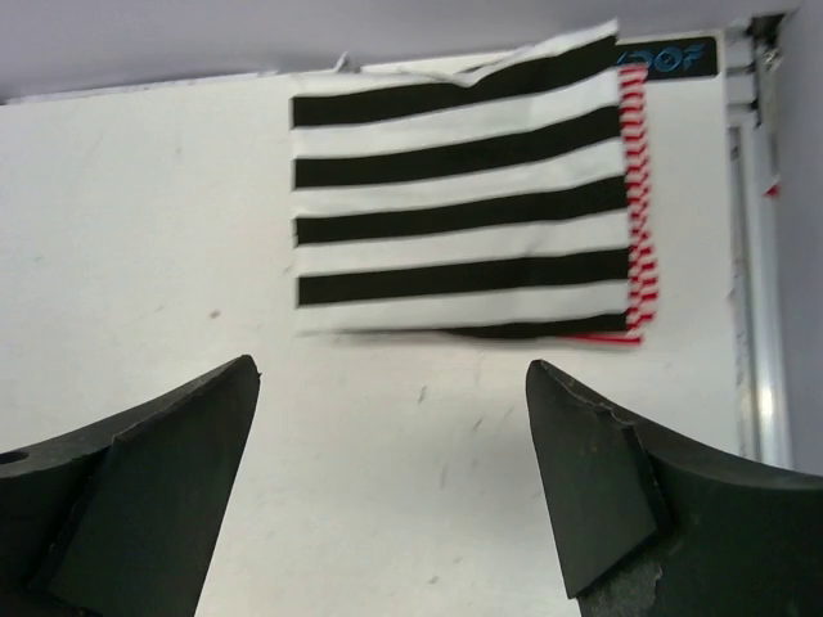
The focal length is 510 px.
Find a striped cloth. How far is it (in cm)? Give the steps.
Location: (458, 199)
Opposite edges: (292, 198), (622, 177)
Apparent size = sqrt((622 - 292)^2 + (198 - 177)^2) = 331 px
Actual size ≈ 19.7 cm
Distance = focal length * actual size / apparent size = 510 * 19.7 / 331 = 30.4 cm
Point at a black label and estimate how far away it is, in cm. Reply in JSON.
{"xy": [673, 58], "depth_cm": 36.6}
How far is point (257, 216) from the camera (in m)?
0.43
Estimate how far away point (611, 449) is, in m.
0.09
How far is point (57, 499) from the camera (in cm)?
6.6
